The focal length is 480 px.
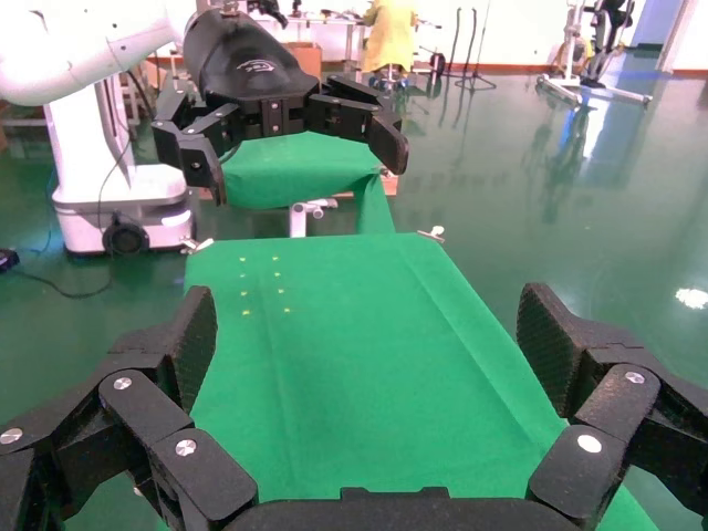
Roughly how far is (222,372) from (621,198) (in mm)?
2888

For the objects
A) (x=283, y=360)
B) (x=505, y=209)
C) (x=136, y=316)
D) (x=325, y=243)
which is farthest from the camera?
(x=505, y=209)

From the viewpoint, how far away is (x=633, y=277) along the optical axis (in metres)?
2.268

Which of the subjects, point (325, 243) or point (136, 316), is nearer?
point (325, 243)

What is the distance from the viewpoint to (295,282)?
95.3cm

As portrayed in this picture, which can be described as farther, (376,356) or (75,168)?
(75,168)

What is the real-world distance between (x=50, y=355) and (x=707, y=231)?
3.172 metres

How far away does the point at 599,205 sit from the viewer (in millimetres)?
2852

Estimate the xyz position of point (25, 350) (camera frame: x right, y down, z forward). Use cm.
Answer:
(-119.7, 30.9, 170.2)

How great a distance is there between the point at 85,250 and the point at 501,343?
1.984 m

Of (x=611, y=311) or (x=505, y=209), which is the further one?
(x=505, y=209)

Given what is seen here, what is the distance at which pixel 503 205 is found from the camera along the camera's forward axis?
283.6cm

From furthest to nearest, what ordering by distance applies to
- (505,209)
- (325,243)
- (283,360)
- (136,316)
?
(505,209) → (136,316) → (325,243) → (283,360)

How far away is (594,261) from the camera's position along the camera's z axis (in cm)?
236.6

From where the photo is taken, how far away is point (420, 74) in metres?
5.242

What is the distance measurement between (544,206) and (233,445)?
8.576 ft

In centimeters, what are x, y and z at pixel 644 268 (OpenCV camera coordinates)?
(137.8, 1.4, 232.7)

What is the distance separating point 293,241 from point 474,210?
6.228 feet

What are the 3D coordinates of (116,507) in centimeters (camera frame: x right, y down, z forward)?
(-62.3, 63.5, 122.8)

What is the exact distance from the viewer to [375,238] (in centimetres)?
110.4

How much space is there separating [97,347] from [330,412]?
4.538ft

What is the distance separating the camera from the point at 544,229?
2614 mm

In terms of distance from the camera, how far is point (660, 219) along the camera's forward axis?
272.9cm
